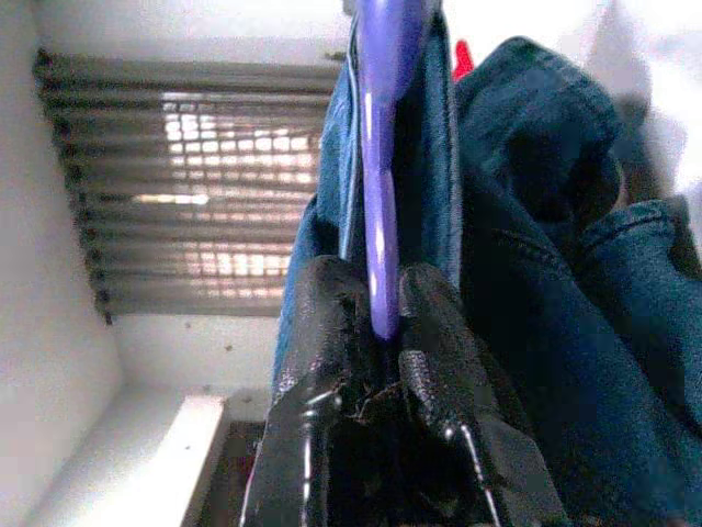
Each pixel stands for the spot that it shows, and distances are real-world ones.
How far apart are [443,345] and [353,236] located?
3.7 cm

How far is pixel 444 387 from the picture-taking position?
6.0cm

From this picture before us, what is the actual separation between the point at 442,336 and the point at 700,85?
6.53 inches

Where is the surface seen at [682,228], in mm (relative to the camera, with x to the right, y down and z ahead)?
(127, -11, 168)

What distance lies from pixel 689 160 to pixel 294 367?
17.6cm

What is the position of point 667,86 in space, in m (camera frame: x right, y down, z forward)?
(0.128, -0.070, 0.179)

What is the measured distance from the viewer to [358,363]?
0.063 meters

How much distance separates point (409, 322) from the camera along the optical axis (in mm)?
70

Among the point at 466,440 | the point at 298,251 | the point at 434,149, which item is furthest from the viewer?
the point at 298,251

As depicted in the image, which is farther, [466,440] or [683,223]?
[683,223]

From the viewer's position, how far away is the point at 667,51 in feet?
0.589

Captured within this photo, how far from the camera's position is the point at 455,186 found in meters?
0.096

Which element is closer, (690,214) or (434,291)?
(434,291)

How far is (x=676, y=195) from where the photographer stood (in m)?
0.170

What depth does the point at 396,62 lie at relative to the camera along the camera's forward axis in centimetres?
8.2

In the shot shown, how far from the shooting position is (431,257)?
100 millimetres

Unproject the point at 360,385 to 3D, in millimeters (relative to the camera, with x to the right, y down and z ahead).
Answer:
(1, 17, 61)

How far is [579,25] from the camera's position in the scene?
249 mm

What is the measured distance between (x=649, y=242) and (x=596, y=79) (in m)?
0.102

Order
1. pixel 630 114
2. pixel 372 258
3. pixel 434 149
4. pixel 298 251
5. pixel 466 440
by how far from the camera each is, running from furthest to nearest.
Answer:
pixel 630 114, pixel 298 251, pixel 434 149, pixel 372 258, pixel 466 440

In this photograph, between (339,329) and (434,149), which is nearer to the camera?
(339,329)

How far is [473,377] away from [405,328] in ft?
0.041

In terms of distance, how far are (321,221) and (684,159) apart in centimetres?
14.0
